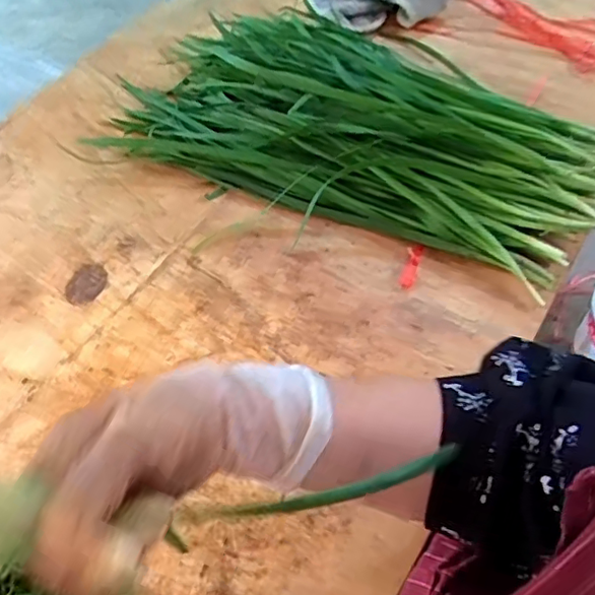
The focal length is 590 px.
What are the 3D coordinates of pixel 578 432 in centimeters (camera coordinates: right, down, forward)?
(13.4, 6.5, 29.1)

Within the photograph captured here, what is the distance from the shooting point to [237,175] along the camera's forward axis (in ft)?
1.932

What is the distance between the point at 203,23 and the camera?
0.774 metres

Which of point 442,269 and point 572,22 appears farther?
point 572,22

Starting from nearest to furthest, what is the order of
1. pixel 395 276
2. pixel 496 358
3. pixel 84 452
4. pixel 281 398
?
1. pixel 84 452
2. pixel 281 398
3. pixel 496 358
4. pixel 395 276

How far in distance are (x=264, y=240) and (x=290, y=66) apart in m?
0.196

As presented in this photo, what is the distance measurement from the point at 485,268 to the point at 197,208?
27.6 centimetres

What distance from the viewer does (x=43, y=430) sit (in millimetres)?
442

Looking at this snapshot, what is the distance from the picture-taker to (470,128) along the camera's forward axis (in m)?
0.545

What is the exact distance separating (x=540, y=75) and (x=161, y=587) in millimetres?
686

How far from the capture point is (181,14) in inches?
32.00

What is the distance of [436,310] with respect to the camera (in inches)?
20.31

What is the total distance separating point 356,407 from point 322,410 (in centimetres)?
2.7

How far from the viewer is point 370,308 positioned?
0.515 metres

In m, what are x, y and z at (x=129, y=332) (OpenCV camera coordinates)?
(-0.145, 0.030, 0.496)

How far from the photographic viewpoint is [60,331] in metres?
0.495

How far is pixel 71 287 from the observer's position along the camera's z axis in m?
0.521

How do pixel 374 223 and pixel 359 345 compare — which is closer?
pixel 359 345

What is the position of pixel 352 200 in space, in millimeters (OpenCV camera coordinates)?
(51, -91, 560)

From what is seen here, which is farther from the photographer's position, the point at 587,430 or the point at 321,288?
the point at 321,288

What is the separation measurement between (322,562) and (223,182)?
36.7 centimetres

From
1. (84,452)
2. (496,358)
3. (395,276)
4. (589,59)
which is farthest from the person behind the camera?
(589,59)

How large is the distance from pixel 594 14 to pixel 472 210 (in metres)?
0.416
